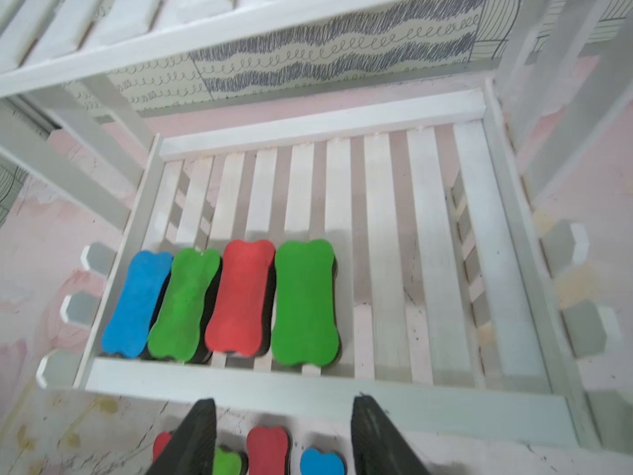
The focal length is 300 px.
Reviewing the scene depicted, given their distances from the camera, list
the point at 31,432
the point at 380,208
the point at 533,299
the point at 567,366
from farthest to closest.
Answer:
the point at 31,432 > the point at 380,208 > the point at 533,299 > the point at 567,366

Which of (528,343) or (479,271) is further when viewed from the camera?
(479,271)

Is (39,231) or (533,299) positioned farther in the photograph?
(39,231)

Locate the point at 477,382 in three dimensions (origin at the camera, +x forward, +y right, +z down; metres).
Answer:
(0.169, 0.083, 0.071)

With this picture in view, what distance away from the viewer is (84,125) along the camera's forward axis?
199mm

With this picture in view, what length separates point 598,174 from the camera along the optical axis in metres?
0.350

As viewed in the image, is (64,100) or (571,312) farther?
(64,100)

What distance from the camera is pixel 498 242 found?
19.8 centimetres

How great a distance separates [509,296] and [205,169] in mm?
241

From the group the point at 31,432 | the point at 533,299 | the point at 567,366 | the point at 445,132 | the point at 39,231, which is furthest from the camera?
the point at 39,231

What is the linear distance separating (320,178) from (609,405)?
0.636 ft

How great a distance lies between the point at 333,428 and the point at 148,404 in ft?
0.675

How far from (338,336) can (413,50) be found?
0.432 m

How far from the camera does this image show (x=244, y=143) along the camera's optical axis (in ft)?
0.847

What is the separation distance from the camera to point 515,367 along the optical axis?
168mm

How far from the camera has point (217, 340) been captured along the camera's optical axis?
0.576 feet

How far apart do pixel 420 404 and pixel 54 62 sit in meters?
0.214

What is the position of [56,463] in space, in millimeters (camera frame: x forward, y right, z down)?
(301, -291, 235)

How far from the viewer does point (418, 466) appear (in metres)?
0.069

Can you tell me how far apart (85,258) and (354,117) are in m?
0.226

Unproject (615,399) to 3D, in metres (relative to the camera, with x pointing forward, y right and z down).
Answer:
(0.134, 0.117, 0.060)

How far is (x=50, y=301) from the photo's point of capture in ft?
1.288

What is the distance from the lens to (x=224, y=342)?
175mm
